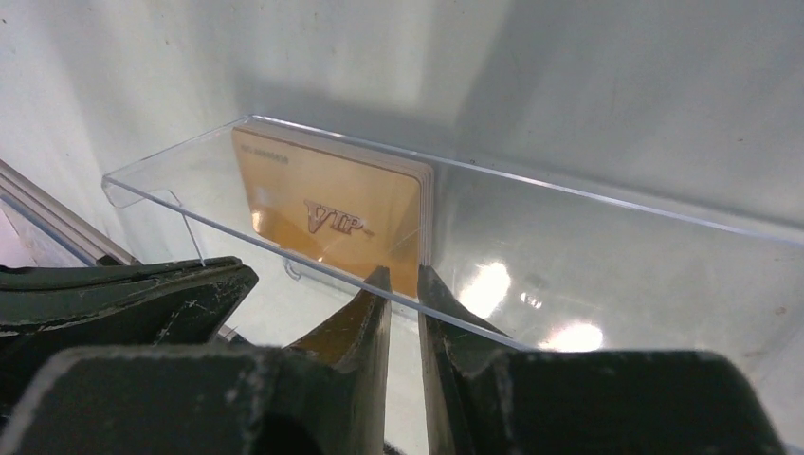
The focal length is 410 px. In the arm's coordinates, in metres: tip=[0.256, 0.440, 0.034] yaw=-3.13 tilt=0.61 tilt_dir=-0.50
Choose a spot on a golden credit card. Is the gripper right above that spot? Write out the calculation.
Golden credit card: at (336, 206)
Spot straight below the gripper: (410, 269)
Offset right in the image: about -0.032 m
Offset up in the image: about 0.018 m
Image right, in the arm's axes = (cos(yaw), sin(yaw)) = (cos(-3.13), sin(-3.13)) = (-1.000, -0.012)
Image up, in the arm's axes = (-sin(yaw), cos(yaw)) = (0.012, -1.000)
Move = offset right * image right + offset up * image up = -0.032 * (-1.000, -0.012) + 0.018 * (0.012, -1.000) = (0.032, -0.018) m
Goal = tip + move = (0.256, 0.440) + (0.032, -0.018) = (0.288, 0.422) m
Distance to move = sqrt(0.032^2 + (-0.018)^2) = 0.037 m
Lined up (within 0.02 m)? 0.037 >= 0.02, so no
